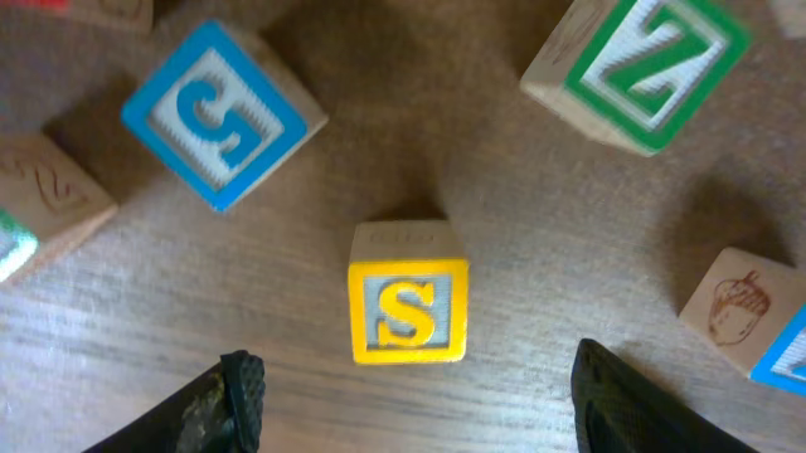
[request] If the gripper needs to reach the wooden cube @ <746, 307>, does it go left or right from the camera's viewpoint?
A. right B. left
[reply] A
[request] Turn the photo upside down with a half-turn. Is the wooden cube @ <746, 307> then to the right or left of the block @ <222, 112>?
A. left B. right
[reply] A
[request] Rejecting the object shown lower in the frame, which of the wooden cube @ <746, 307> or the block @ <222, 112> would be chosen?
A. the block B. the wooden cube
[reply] A
